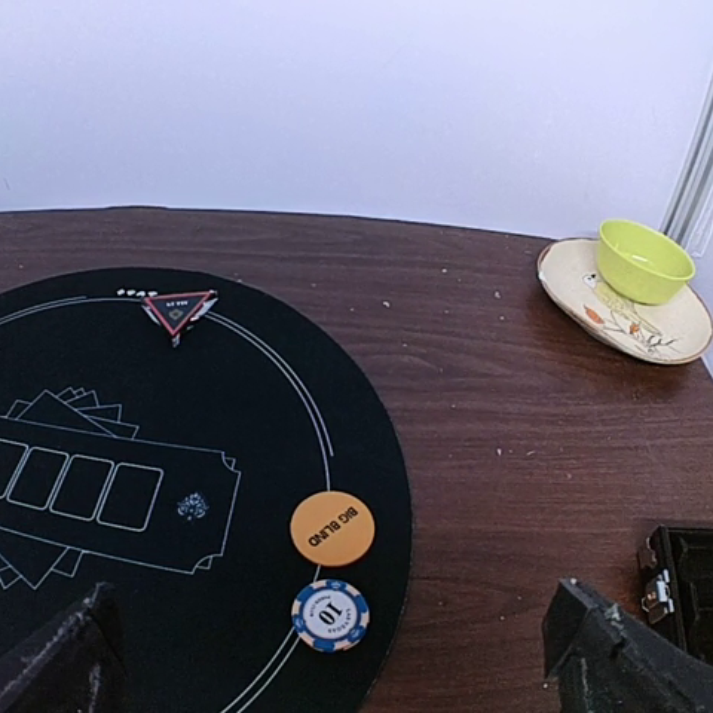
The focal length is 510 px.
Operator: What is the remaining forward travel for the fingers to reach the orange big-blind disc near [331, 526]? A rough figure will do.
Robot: about 15 centimeters
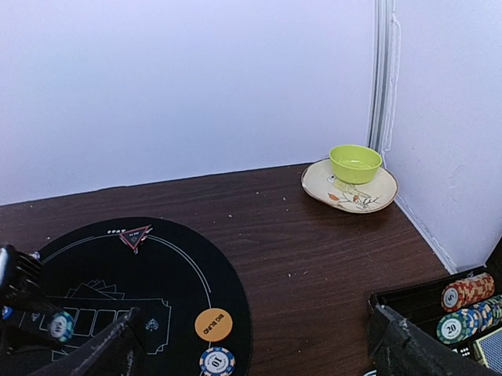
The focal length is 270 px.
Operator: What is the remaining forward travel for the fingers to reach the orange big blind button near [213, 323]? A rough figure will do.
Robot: about 15 centimeters
